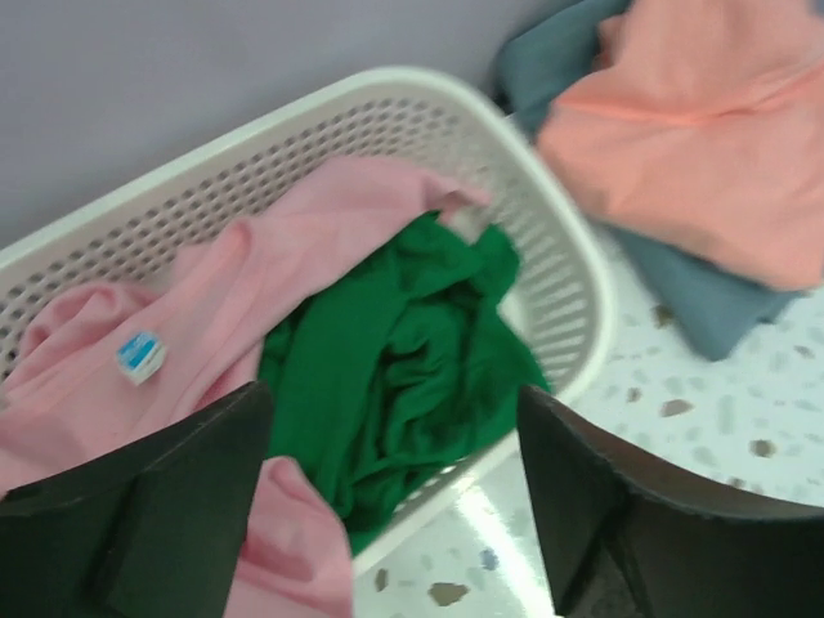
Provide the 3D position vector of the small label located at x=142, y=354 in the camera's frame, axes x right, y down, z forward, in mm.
(-154, 23, 276)

